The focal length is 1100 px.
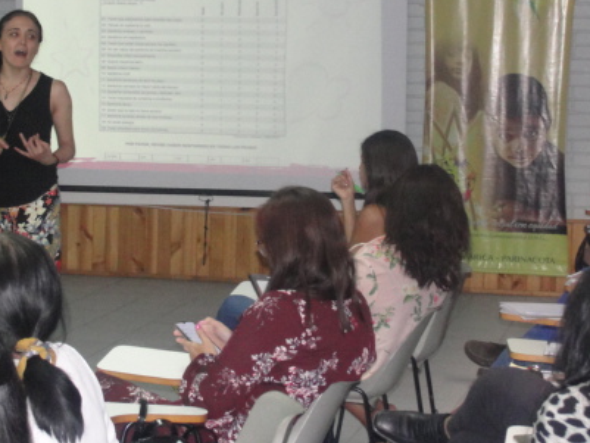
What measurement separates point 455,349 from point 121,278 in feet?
8.31

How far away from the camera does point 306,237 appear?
9.38 feet

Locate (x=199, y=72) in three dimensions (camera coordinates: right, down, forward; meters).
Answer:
(-0.60, -0.94, 6.92)

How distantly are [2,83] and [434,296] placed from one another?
1828 mm

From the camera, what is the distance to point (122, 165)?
7.03 metres

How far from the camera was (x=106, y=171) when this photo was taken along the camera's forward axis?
7053 mm

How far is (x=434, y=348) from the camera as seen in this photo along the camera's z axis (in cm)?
407

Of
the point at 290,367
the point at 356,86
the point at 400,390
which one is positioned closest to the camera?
the point at 290,367

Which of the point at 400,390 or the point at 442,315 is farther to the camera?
the point at 400,390

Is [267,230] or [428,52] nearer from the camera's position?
[267,230]

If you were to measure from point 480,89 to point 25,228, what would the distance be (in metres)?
3.68

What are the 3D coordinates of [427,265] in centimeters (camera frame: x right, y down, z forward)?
(43, 14, 365)

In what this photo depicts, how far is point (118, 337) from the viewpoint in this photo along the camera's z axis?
5830 millimetres

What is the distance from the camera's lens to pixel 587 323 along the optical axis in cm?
197

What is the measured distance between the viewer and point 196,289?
7109mm

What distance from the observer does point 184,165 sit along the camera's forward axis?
7016 millimetres

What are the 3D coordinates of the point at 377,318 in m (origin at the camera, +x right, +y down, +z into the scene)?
(0.27, 0.32, 3.68)

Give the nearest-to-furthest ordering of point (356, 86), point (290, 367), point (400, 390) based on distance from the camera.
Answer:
point (290, 367), point (400, 390), point (356, 86)

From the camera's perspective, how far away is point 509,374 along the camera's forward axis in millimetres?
2817

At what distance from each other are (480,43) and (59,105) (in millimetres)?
3389

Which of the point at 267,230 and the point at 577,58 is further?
the point at 577,58

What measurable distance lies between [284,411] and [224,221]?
4.89 meters

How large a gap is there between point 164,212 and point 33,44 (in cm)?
319
